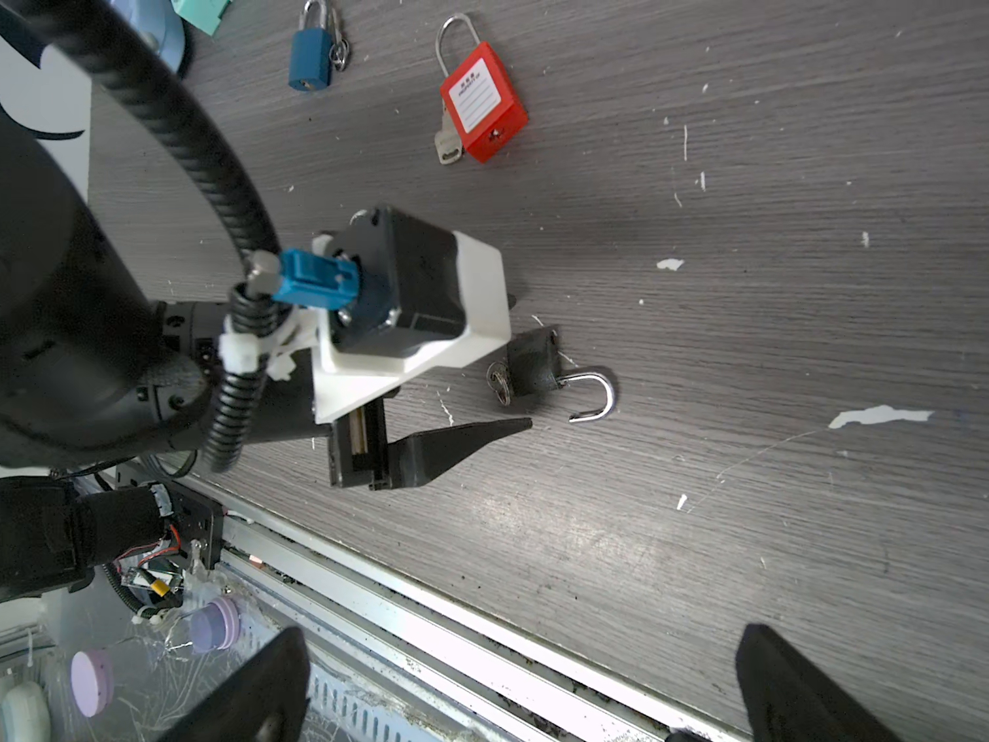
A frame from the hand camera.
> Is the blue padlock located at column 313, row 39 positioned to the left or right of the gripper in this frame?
left
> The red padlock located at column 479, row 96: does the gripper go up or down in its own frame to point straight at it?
up
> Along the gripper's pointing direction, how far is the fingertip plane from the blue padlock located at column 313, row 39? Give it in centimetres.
35.1
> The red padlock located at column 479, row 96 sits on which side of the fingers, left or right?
left
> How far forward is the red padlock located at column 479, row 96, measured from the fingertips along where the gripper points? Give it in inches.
9.5
